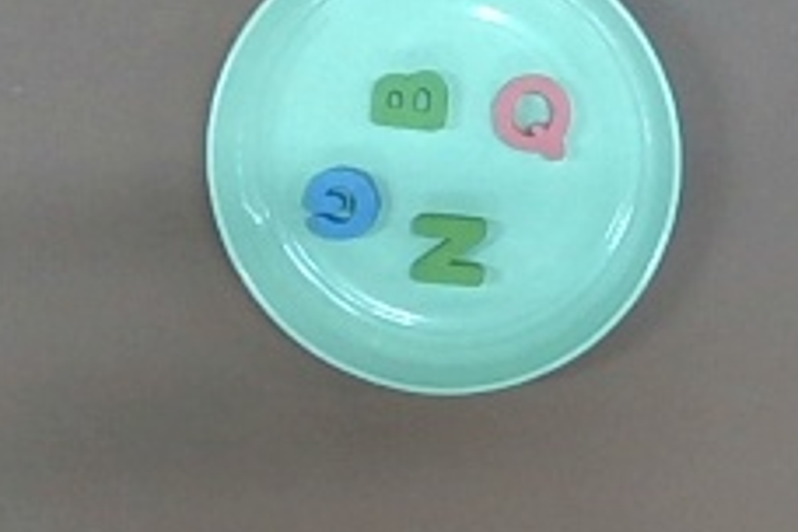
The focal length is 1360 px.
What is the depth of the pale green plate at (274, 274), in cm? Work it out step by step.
Actual size ~ 19.8 cm
Opposite edges: (208, 159), (680, 159)
Size in the image = 680 - 208 = 472 px
Distance from the camera = focal length * actual size / size in the image = 1360 * 19.8 / 472 = 57.1 cm
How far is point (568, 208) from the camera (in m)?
0.584
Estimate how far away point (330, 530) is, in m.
0.624
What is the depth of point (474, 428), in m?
0.611
